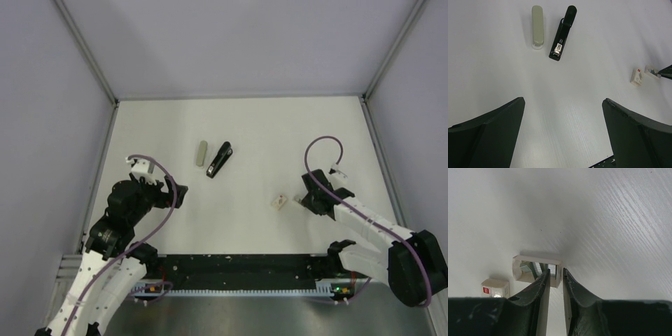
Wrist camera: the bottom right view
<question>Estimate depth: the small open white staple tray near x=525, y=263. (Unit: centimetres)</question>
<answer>It's 15.8 centimetres away.</answer>
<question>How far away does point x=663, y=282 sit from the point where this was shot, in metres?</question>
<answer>0.143 metres, roughly.</answer>
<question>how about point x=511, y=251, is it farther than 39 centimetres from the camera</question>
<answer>no</answer>
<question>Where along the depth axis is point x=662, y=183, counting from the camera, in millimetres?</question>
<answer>It's roughly 117 millimetres from the lens.</answer>
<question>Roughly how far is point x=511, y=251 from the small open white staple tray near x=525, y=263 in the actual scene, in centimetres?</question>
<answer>approx 2.6 centimetres</answer>
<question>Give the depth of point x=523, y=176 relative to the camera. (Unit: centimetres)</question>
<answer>I'd estimate 13.7 centimetres.</answer>
